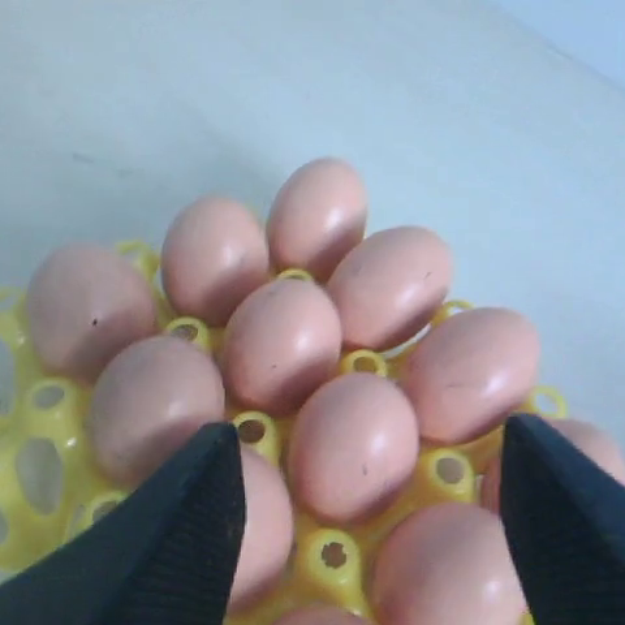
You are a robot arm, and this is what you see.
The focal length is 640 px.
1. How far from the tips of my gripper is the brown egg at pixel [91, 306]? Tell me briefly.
The gap is 5.3 in.
